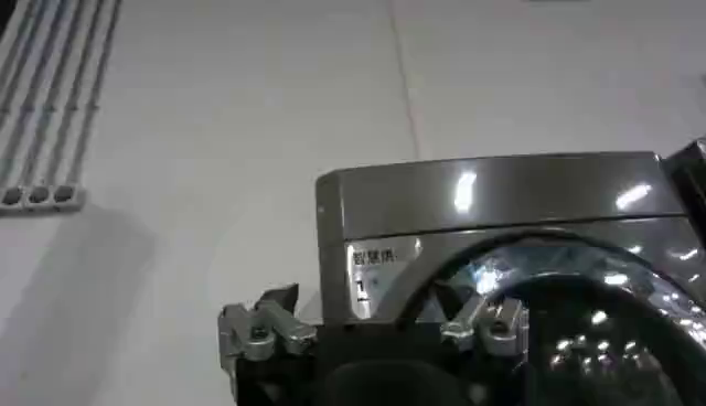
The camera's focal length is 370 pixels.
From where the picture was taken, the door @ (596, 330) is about 0.60 metres away.
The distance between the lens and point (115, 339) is 1.30 metres.
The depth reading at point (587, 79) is 1.88 metres.
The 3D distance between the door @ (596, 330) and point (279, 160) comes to 1.34 metres.
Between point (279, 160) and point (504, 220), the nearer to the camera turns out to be point (504, 220).
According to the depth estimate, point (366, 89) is 1.82 metres from the camera.
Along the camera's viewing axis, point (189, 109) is 1.76 metres out.
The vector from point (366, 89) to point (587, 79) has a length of 1.16 metres.
